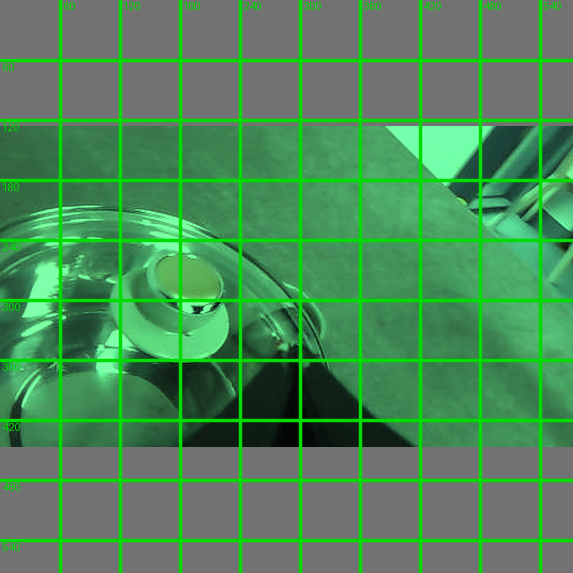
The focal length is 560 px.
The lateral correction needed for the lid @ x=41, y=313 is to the left.
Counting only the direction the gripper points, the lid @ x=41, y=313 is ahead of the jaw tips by 9.0 inches.
